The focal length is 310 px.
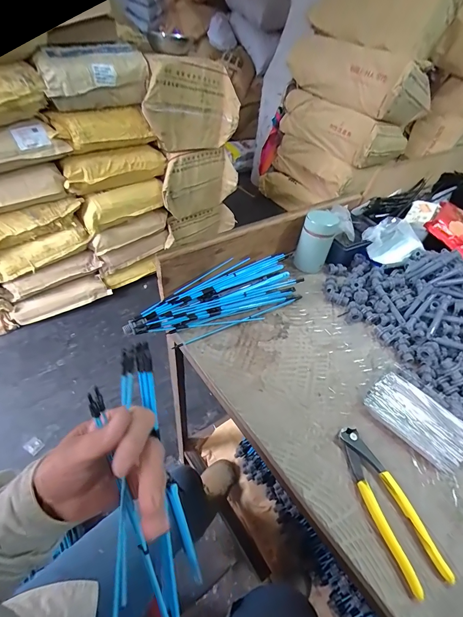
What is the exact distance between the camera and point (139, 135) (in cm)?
124.9

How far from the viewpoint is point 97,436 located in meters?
0.214

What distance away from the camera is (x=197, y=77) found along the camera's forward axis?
3.994 ft

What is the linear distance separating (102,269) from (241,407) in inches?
48.23

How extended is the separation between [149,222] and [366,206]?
41.30 inches

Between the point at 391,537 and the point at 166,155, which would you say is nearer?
the point at 391,537

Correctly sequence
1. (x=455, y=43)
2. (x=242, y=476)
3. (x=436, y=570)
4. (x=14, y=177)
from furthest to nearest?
(x=455, y=43)
(x=14, y=177)
(x=242, y=476)
(x=436, y=570)

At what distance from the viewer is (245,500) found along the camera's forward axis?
0.871 m

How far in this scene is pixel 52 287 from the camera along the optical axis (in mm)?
1349

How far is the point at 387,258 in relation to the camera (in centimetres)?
61.8

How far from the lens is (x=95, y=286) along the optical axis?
145.4 centimetres

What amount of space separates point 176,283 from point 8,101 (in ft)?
2.805

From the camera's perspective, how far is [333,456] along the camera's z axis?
1.295ft

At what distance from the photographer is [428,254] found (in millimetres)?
608

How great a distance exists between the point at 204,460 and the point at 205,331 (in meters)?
0.625

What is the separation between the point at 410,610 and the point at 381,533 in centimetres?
6.1

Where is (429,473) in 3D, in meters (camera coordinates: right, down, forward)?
(0.249, 0.208, 0.388)

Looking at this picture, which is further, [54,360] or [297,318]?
[54,360]

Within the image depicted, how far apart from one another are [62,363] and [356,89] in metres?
2.021

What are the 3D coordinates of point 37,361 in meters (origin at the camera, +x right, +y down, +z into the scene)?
(-0.793, 0.217, 1.264)

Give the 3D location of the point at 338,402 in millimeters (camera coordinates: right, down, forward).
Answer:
(155, 137, 449)

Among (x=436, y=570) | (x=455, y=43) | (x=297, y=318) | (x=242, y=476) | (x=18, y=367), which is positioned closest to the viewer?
(x=436, y=570)
